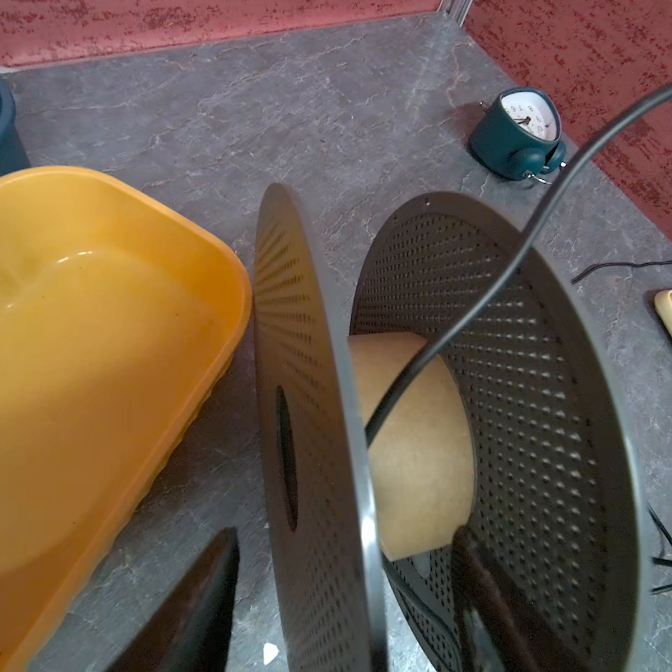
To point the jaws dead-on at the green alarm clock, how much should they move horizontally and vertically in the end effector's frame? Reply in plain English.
18.8 cm right and 7.8 cm up to line up with the green alarm clock.
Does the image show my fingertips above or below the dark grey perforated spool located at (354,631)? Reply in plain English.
In the image, the fingertips are above the dark grey perforated spool located at (354,631).
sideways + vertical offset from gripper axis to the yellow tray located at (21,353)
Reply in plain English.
The alignment correction needed for the yellow tray located at (21,353) in the end effector's frame is 19.9 cm left and 2.9 cm down.
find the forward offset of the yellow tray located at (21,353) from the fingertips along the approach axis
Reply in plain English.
I'd say 14.7 cm.
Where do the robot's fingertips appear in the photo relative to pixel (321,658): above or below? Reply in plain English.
The robot's fingertips appear above pixel (321,658) in the photo.
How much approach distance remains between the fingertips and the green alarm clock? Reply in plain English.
Looks like 38.6 cm.
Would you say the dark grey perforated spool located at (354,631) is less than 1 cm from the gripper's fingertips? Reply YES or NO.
NO
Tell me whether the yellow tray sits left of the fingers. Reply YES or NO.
YES
